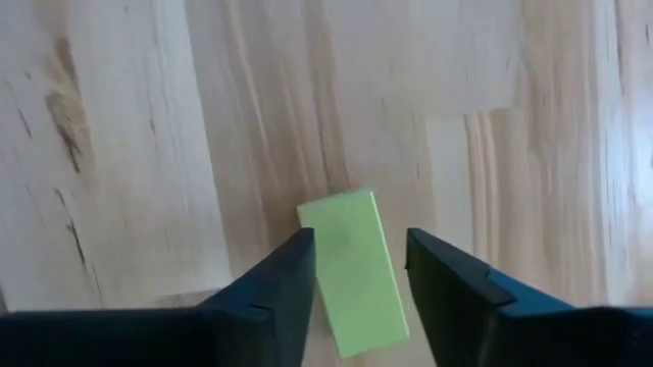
[request] I need to point straight at the green block located at column 351, row 270. How much left/right, how much up/down (centimetres)?
[reply] left by 0.4 cm and down by 1.6 cm
[request] How far forward until the jaws are level with the green block located at column 351, row 270 (centimetres)?
[reply] 0.7 cm
